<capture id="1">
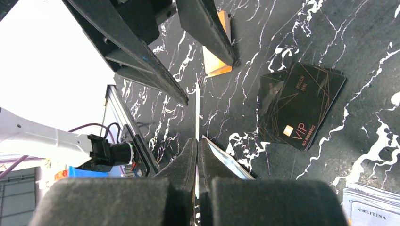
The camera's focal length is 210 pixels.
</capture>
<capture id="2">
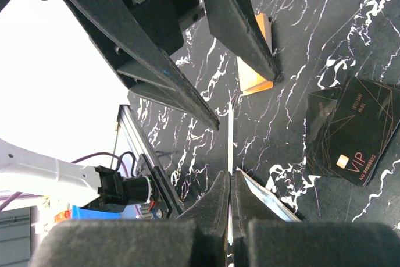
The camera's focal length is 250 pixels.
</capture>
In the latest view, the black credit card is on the right.
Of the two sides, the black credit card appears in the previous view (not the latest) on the right.
